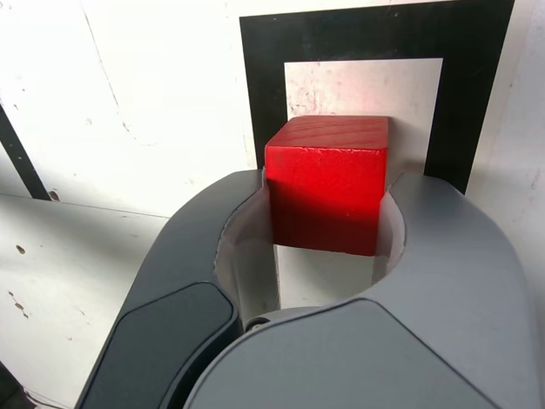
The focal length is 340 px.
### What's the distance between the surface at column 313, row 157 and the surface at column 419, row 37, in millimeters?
61 millimeters.

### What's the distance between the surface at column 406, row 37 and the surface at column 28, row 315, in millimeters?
460 millimeters.

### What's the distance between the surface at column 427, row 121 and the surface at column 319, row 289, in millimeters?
117 millimeters.

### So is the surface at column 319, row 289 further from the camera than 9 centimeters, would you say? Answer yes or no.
Yes.

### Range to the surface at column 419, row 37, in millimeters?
123 millimeters.

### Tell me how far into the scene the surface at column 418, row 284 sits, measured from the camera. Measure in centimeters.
6.7 centimeters.

